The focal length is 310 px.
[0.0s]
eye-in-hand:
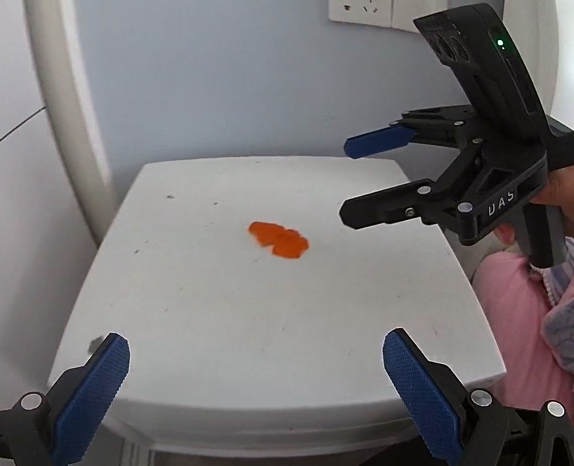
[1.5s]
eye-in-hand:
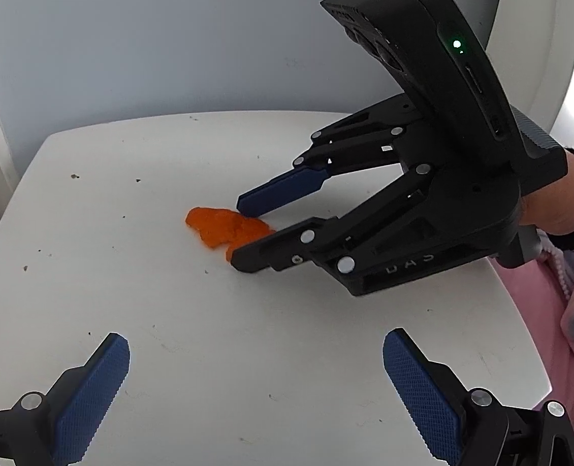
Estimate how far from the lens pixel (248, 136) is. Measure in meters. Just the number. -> 0.265
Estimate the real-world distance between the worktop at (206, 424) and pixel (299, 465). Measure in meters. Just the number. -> 0.044
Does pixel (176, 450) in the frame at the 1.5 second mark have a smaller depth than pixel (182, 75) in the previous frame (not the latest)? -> yes
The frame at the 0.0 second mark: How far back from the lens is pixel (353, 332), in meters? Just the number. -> 0.233
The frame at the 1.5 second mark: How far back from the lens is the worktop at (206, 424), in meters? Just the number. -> 0.113
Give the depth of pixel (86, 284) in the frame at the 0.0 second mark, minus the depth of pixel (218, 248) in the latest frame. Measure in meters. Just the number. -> 0.072
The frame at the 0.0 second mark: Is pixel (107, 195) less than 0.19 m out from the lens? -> no
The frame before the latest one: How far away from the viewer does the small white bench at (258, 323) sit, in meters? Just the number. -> 0.236
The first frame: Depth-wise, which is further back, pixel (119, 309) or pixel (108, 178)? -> pixel (108, 178)
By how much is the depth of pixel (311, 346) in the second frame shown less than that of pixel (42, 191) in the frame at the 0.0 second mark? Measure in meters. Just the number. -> 0.166
